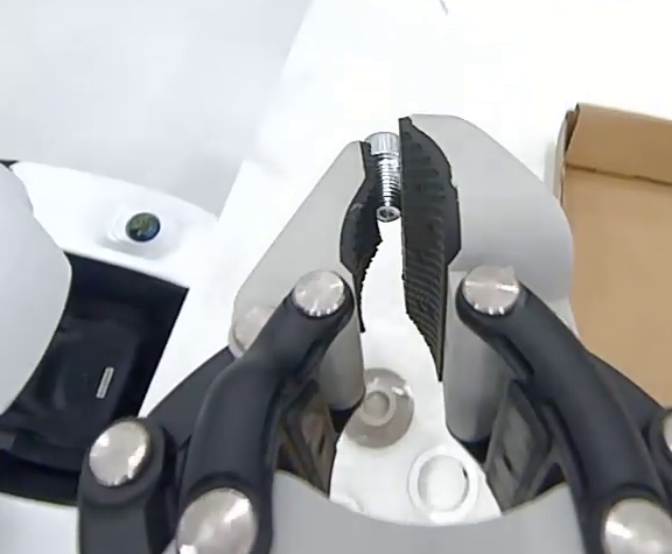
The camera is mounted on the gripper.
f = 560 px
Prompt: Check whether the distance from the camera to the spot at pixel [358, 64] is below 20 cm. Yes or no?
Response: No.

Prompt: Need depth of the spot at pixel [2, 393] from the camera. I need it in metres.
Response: 0.503 m or so.

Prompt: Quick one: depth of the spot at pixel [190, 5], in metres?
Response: Estimated at 1.529 m.

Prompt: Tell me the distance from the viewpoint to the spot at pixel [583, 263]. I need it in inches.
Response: Estimated at 18.6 in.

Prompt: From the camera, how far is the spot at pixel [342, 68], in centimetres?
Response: 56.9 cm, roughly.

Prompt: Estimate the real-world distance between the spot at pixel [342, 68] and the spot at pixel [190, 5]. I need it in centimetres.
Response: Estimated: 117.3 cm.

